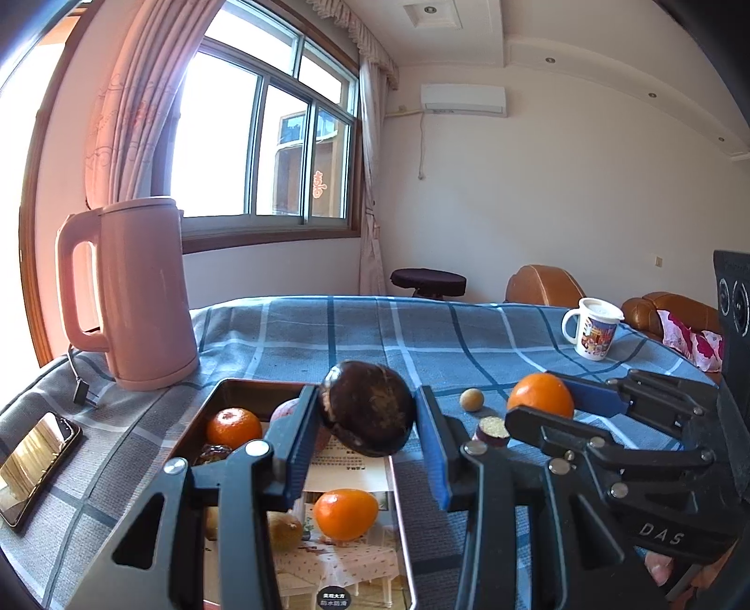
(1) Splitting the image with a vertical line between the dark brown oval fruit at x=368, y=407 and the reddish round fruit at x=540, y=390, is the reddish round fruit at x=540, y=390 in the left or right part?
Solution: Right.
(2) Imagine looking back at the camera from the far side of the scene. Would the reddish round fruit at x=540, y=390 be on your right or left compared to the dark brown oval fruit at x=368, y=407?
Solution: Left.
